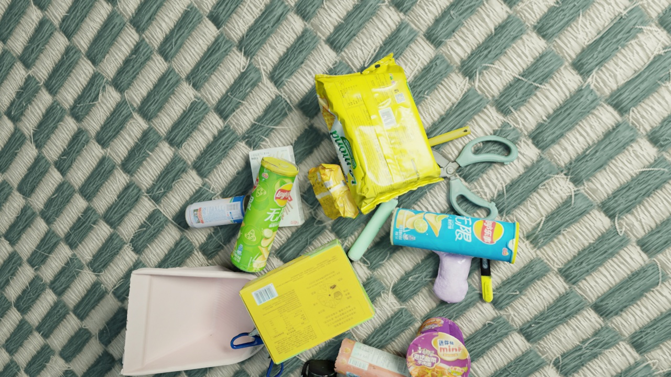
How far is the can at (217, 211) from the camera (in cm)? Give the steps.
Opposite edges: (184, 216), (245, 207)
True size: about 12.3 cm
Size in pixels = sqrt((245 - 184)^2 + (216 - 207)^2) = 62 px
Focal length: about 480 px
Depth = focal length * true size / size in pixels = 480 * 12.3 / 62 = 95.2 cm
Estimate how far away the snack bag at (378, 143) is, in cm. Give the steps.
Opposite edges: (318, 74), (368, 212)
True size: about 24.7 cm
Size in pixels = sqrt((368 - 318)^2 + (212 - 74)^2) = 147 px
Depth = focal length * true size / size in pixels = 480 * 24.7 / 147 = 80.7 cm
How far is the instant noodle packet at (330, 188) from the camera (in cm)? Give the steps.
Opposite edges: (322, 163), (344, 217)
True size: about 10.5 cm
Size in pixels = sqrt((344 - 322)^2 + (217 - 163)^2) = 58 px
Depth = focal length * true size / size in pixels = 480 * 10.5 / 58 = 86.9 cm
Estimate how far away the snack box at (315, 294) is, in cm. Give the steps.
Opposite edges: (255, 326), (356, 275)
True size: about 21.4 cm
Size in pixels = sqrt((356 - 255)^2 + (326 - 275)^2) = 113 px
Depth = focal length * true size / size in pixels = 480 * 21.4 / 113 = 90.9 cm
